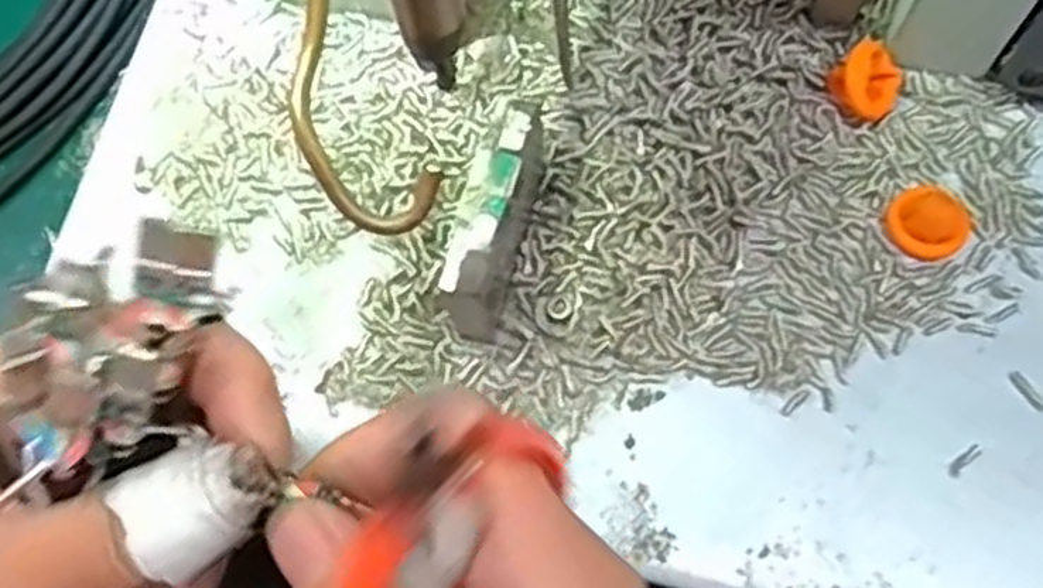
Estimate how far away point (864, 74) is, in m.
0.262
